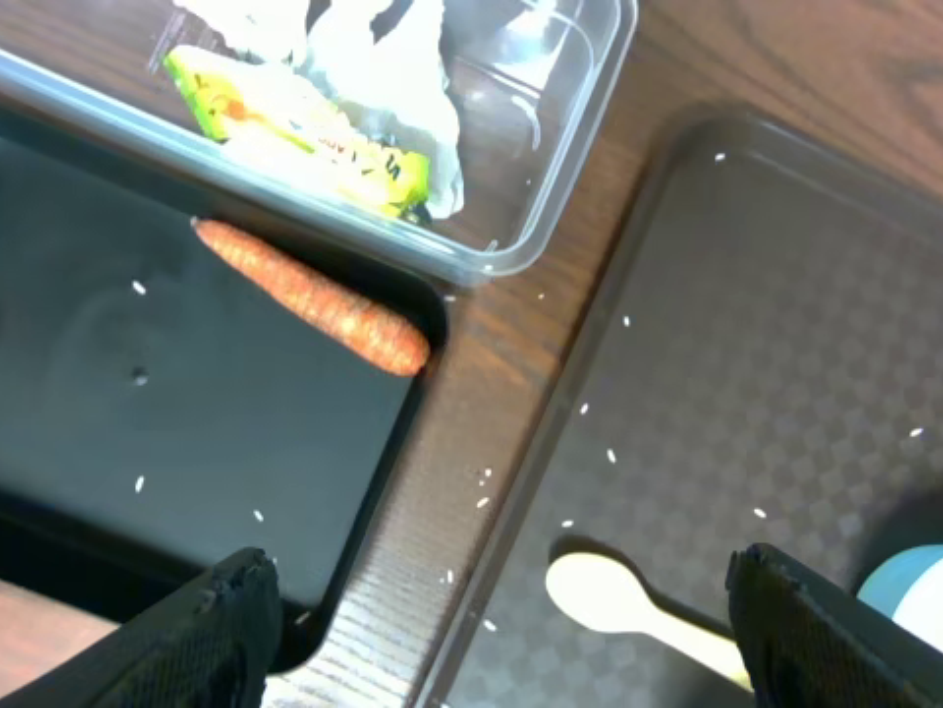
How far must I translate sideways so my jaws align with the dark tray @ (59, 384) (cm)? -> 21.4 to the left
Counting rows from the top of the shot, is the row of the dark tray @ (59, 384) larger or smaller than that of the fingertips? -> smaller
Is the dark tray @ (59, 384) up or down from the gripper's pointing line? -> down
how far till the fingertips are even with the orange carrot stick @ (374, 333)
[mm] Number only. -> 202
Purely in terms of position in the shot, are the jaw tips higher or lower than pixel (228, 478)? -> lower
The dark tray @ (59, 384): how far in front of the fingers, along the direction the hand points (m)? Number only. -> 0.199
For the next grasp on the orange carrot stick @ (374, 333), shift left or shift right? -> left
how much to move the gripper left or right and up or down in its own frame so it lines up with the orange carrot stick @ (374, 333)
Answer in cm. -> 5.8 to the left, 5.0 down
